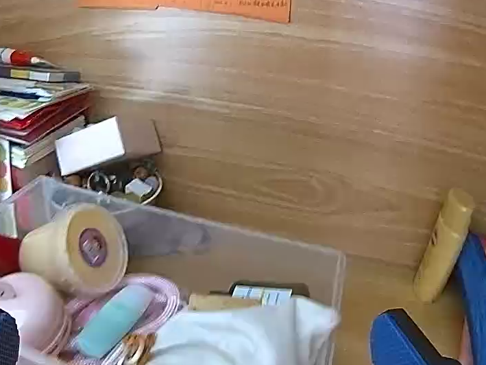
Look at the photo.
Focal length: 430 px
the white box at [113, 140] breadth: 3.5 centimetres
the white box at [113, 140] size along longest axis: 9.3 centimetres
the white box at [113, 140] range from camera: 34.0 centimetres
